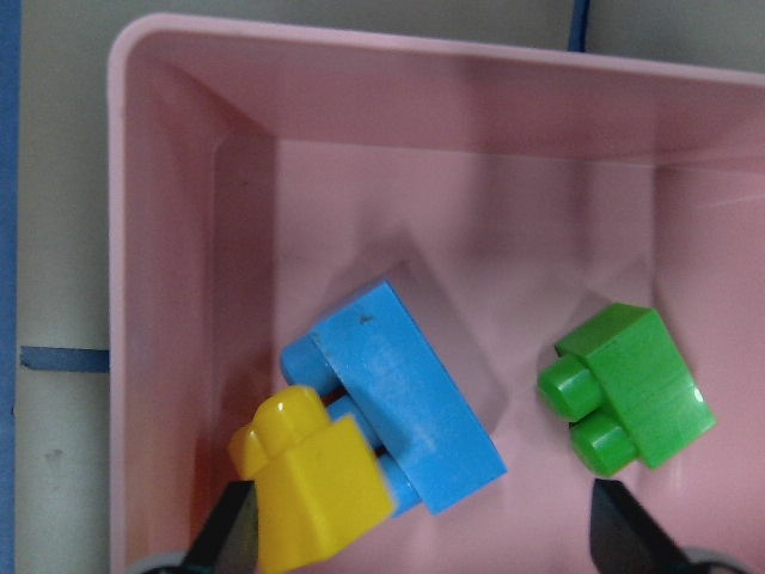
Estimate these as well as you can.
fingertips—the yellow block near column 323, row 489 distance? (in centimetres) Approximately 5.2 cm
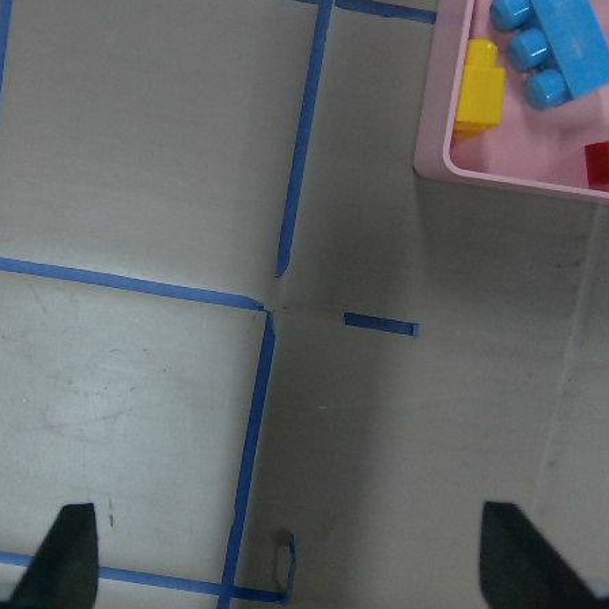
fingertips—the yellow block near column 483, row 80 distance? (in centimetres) Approximately 35.8 cm
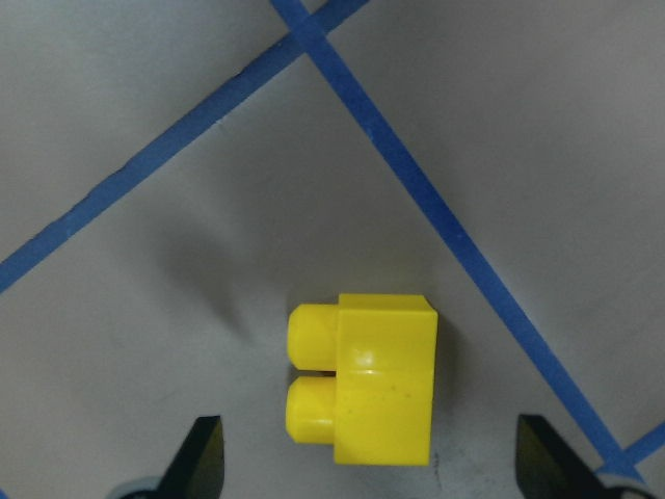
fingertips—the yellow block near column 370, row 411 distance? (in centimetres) Approximately 2.8 cm
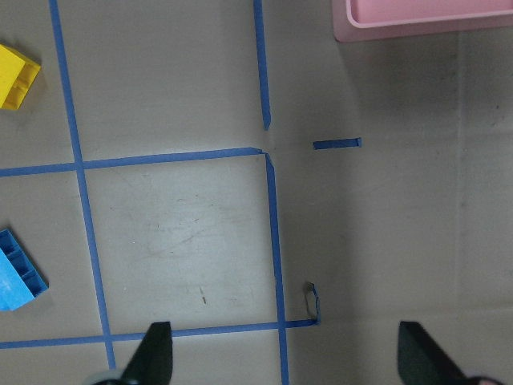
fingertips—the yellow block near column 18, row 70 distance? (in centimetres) Approximately 43.3 cm
